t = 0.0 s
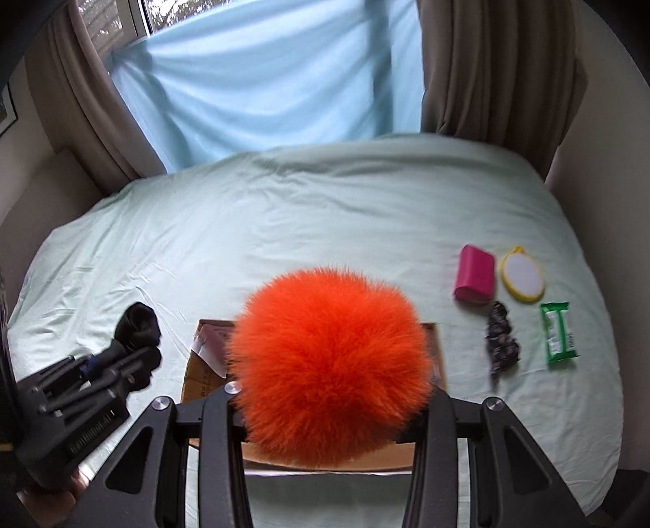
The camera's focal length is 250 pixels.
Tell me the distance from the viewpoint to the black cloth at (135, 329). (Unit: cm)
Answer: It's roughly 14.1cm from the lens.
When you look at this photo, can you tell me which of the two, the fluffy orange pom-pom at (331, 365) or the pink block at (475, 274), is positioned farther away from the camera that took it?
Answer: It would be the pink block.
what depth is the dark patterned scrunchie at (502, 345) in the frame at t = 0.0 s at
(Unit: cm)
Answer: Its depth is about 29.4cm.
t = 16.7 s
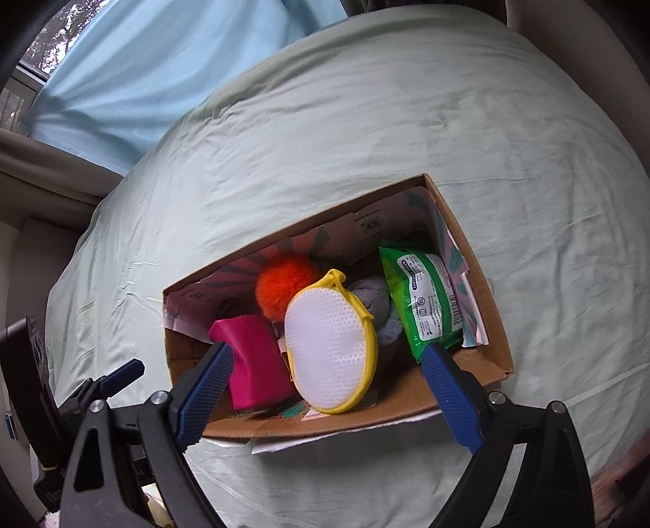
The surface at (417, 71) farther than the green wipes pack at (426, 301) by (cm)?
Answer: It's 10.9cm farther away.
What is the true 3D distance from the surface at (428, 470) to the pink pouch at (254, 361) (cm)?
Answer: Close to 22.5cm.
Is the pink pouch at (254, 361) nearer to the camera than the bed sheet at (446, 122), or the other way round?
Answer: The pink pouch is the nearer one.
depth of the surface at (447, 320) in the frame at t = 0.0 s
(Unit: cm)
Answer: The surface at (447, 320) in the frame at t = 0.0 s sits about 36.4cm away.
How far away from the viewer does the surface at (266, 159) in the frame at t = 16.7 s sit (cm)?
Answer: Looks like 37.5cm.
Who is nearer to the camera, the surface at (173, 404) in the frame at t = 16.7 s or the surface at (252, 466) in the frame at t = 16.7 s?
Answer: The surface at (173, 404) in the frame at t = 16.7 s is closest.
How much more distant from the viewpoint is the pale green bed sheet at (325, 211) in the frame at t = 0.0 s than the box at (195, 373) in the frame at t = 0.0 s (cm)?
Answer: 25.5cm behind.
